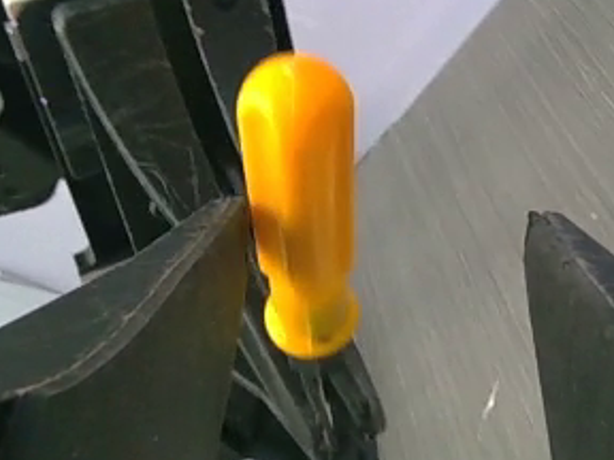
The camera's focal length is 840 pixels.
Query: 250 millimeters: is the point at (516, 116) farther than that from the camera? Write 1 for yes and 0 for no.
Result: 1
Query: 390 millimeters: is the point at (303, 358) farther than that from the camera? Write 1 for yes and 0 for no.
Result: 0
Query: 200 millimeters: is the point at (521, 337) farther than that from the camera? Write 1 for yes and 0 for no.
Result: 1
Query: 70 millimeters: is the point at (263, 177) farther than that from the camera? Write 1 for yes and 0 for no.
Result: 1
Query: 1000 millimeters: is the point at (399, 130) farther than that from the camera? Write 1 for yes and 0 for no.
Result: 0
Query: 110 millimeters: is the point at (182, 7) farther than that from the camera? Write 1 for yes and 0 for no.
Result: 1
